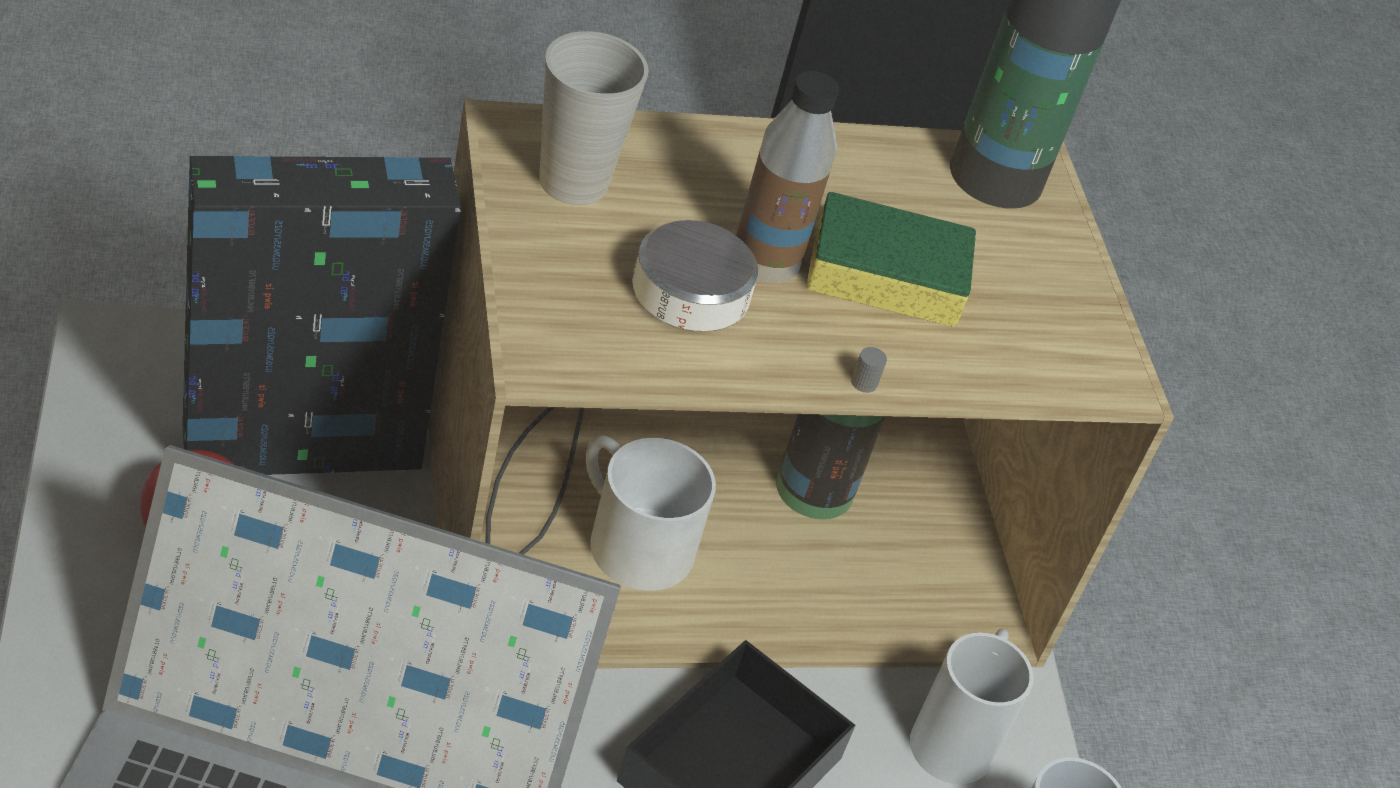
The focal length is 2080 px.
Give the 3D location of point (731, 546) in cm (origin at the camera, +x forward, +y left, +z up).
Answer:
(171.1, -2.6, -12.6)

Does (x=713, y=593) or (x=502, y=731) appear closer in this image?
(x=502, y=731)

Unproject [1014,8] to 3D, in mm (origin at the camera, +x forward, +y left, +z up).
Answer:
(1512, -229, 281)

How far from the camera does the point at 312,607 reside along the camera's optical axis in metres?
1.452

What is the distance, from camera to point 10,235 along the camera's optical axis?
8.984 feet

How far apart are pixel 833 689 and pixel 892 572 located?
13.3 centimetres

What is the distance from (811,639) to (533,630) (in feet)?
0.989

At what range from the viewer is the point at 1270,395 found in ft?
9.873

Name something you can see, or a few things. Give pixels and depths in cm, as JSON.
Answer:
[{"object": "bottle", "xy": [790, 179], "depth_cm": 142.9}, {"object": "can", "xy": [694, 275], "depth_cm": 143.6}]

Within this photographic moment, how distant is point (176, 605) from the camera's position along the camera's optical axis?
146.1 cm

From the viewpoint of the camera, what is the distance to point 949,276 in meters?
1.485

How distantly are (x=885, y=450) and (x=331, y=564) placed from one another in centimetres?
56.9

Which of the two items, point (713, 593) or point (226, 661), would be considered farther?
point (713, 593)

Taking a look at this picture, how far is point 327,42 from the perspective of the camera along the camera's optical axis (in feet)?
10.324

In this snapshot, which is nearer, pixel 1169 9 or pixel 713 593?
pixel 713 593

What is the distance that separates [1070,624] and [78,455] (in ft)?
4.574

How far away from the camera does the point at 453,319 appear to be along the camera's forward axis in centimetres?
160.1

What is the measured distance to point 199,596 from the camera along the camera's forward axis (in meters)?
1.458
